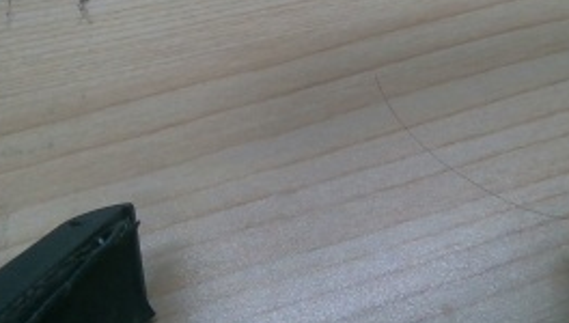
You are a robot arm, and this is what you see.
Distance, the spot at (52, 93) to the spot at (151, 306)? (Unit: cm) Return JSON. -> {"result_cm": 6.5}
From the camera's point of view, is the spot at (110, 225) or the spot at (274, 197) farther away? Return JSON. -> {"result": "spot at (274, 197)"}
How far are the spot at (240, 268) and the spot at (175, 110) from each other? (Unit: cm) Return JSON. -> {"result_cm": 4.5}
How far away does the spot at (175, 179) sit from the point where this was shot? (Unit: cm) Return JSON. -> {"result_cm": 11.3}
Looking at this photo, is the spot at (52, 93) or the spot at (151, 306) farther from where the picture was taken? Return JSON. -> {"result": "spot at (52, 93)"}
Which is farther away in this picture, the spot at (175, 110) or the spot at (240, 268)? Return JSON. -> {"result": "spot at (175, 110)"}
What's the spatial distance between the spot at (175, 179) and the spot at (274, 197)? (Unit: cm) Return JSON. -> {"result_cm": 2.4}
